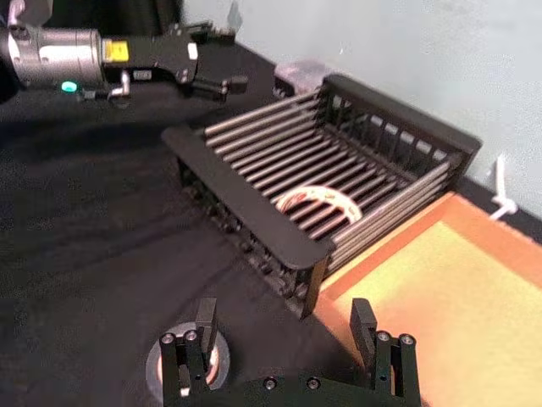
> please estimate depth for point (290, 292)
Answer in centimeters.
29.4 cm
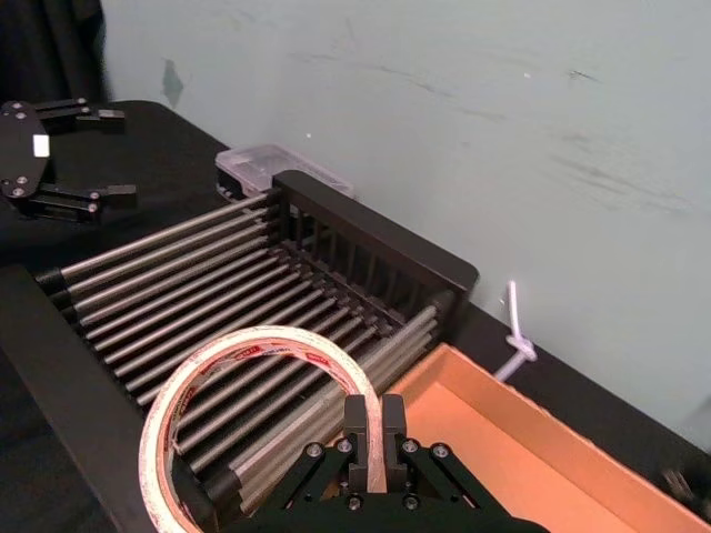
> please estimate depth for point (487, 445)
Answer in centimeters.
31.1 cm
